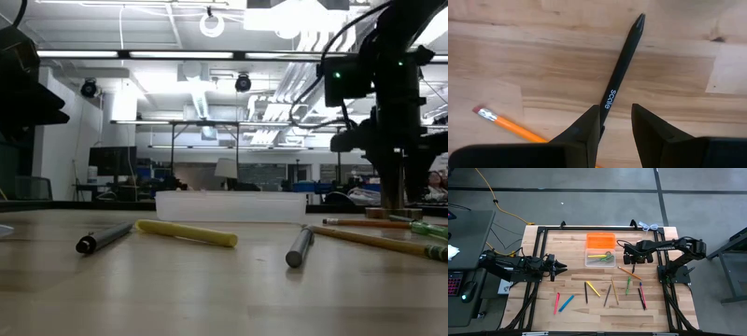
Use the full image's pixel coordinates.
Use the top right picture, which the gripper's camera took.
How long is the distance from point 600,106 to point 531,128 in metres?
0.073

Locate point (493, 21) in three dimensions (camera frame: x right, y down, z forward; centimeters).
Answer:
(-8.7, -5.1, 12.2)

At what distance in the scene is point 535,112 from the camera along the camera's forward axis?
145 mm

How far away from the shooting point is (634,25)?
123 mm

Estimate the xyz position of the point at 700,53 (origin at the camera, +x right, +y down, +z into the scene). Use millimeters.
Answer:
(88, -26, 131)

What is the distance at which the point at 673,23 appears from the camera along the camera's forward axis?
124 mm

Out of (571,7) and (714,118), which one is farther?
(714,118)

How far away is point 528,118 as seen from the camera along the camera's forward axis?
0.479 ft

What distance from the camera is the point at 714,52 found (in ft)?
0.429

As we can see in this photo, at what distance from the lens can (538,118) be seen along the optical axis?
14.6cm

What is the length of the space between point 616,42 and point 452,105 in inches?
6.43

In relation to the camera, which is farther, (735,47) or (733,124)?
(733,124)

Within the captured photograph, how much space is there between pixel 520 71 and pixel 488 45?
0.033 m

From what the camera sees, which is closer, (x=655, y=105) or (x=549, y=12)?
(x=549, y=12)

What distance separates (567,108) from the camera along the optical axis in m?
0.144

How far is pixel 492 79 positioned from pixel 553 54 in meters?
0.062

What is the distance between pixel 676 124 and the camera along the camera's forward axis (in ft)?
0.491
